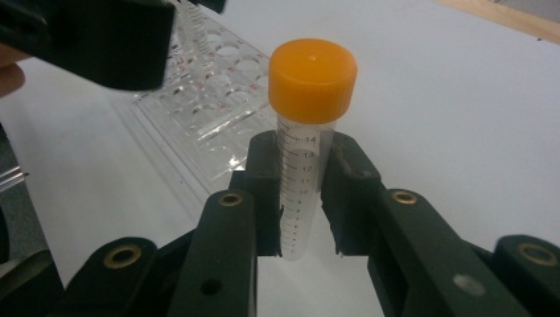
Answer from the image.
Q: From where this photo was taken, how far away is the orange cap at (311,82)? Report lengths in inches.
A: 2.1
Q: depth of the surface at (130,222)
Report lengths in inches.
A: 8.0
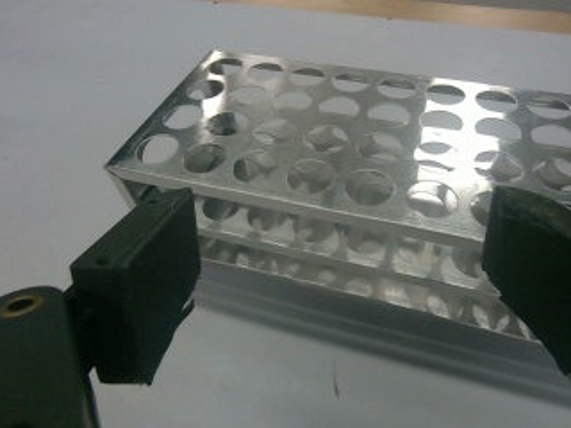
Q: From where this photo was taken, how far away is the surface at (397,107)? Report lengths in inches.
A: 7.0
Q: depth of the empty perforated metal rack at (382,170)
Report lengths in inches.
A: 5.9
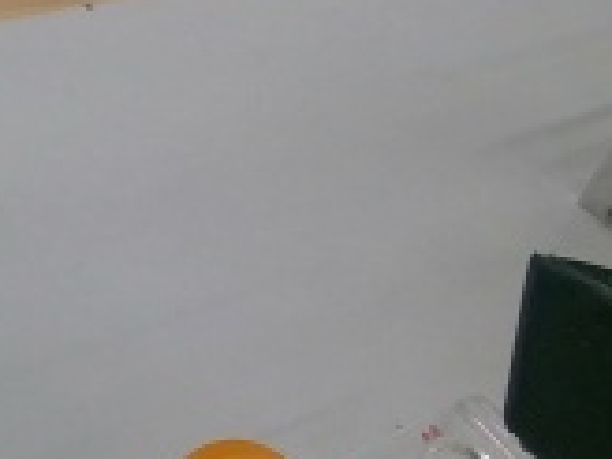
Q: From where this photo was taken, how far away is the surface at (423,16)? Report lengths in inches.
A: 20.1
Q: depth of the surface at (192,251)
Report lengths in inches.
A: 12.4
